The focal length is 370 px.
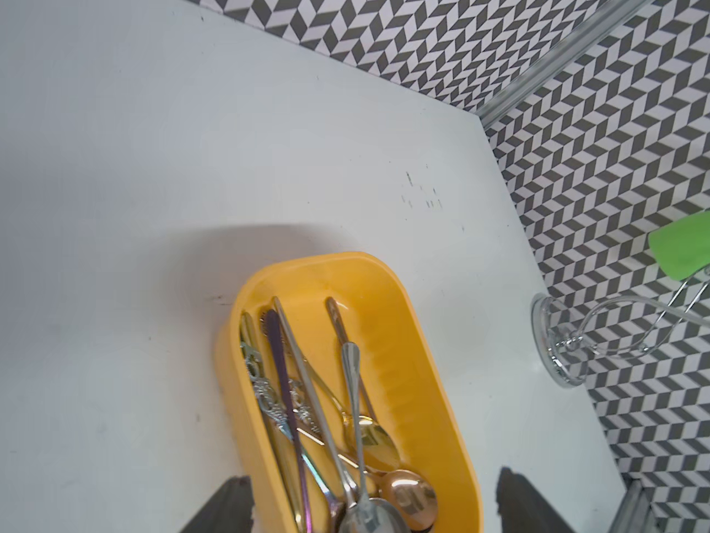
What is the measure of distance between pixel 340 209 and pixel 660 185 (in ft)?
1.764

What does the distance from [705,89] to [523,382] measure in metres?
0.489

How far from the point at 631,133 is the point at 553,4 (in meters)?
0.237

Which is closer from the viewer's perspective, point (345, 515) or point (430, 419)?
point (345, 515)

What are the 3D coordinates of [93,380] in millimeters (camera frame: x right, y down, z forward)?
(-159, 66, 225)

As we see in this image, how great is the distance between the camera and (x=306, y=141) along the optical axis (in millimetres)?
436

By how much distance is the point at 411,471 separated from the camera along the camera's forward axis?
0.327m

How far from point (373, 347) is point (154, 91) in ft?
0.960

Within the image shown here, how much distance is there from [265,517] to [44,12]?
387 mm

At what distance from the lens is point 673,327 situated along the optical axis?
59.2 centimetres

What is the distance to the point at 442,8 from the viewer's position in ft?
1.701

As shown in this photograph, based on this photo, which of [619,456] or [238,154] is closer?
[238,154]

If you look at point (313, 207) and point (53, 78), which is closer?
point (53, 78)

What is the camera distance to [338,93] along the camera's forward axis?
1.690 ft

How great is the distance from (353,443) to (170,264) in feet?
0.661

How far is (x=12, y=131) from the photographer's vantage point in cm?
25.0

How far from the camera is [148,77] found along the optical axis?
332 mm

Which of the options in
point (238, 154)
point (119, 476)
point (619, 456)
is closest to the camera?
point (119, 476)

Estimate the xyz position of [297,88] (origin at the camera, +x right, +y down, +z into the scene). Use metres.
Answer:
(-0.069, -0.203, 0.460)

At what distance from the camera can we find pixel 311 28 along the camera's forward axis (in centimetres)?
47.6

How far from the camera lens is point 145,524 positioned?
0.702 ft

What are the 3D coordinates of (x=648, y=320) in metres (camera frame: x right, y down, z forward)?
(0.485, 0.083, 0.606)

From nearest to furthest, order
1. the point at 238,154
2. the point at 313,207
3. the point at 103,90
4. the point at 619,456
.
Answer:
the point at 103,90 < the point at 238,154 < the point at 313,207 < the point at 619,456
